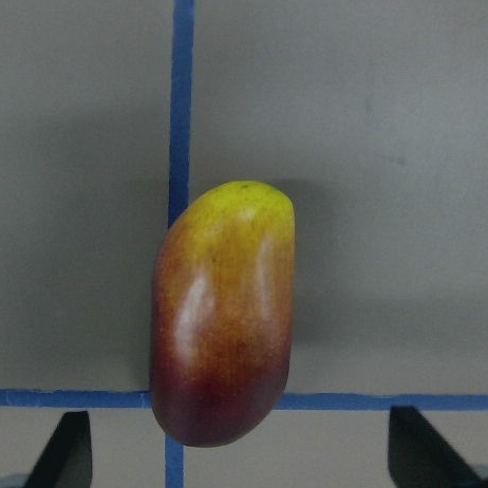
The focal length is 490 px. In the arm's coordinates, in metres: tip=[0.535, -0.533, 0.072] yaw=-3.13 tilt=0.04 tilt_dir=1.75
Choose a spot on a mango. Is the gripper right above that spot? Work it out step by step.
Mango: pixel (224, 262)
Spot straight below the gripper: (229, 375)
Offset right in the picture ≈ -0.001 m
Offset up in the picture ≈ 0.045 m
Picture right, in the arm's axes = (cos(yaw), sin(yaw)) = (cos(-3.13), sin(-3.13)) = (-1.000, -0.012)
Picture up, in the arm's axes = (-sin(yaw), cos(yaw)) = (0.012, -1.000)
Move = offset right × picture right + offset up × picture up = -0.001 × (-1.000, -0.012) + 0.045 × (0.012, -1.000) = (0.002, -0.045) m
Target = tip + move = (0.535, -0.533) + (0.002, -0.045) = (0.537, -0.578) m
Distance to move = √(0.002² + (-0.045)²) = 0.045 m
Lined up (within 0.02 m)? 0.045 ≥ 0.02, so no
